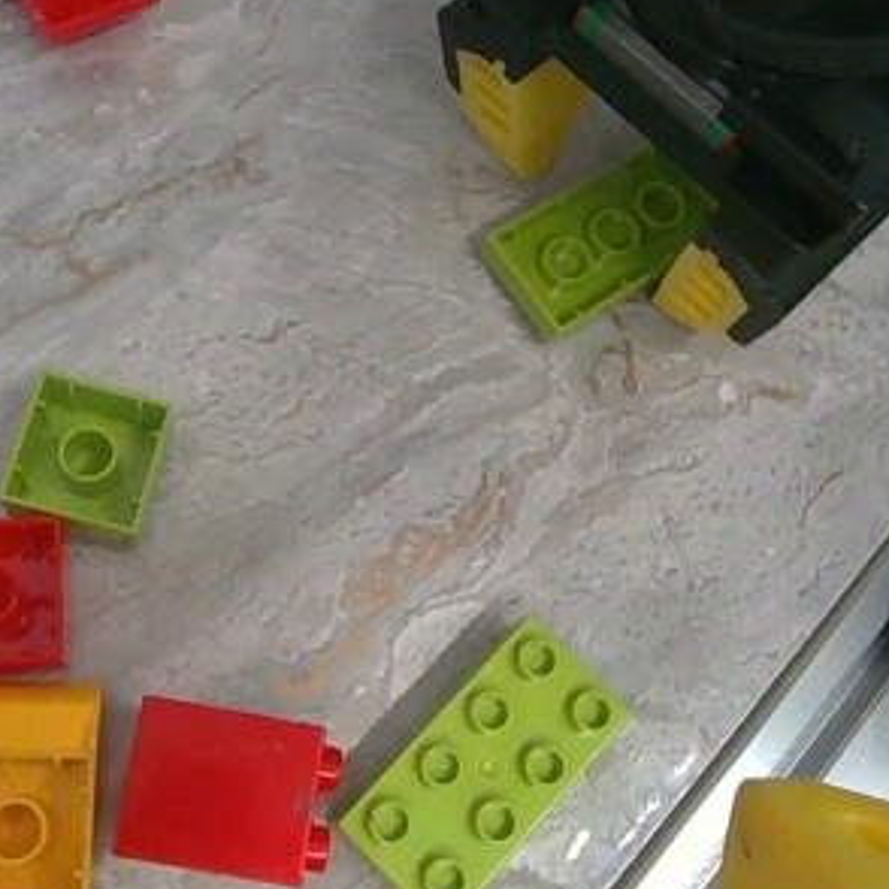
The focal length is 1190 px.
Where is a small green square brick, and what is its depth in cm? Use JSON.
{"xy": [86, 452], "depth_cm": 27.4}
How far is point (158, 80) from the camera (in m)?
0.326
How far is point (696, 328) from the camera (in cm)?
31.7
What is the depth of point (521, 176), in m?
0.321
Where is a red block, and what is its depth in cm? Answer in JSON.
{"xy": [222, 787], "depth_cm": 23.7}
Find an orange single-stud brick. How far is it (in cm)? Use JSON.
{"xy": [16, 830], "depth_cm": 24.2}
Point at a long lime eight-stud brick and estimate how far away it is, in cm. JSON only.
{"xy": [485, 769], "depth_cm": 25.4}
